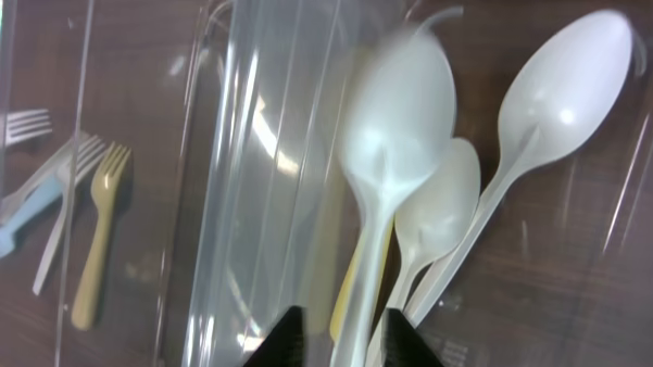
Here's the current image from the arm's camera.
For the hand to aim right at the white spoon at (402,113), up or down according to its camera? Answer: Up
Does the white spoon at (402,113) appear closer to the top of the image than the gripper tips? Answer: Yes
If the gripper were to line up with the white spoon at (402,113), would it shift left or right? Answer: Right
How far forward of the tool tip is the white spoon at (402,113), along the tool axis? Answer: 9 centimeters
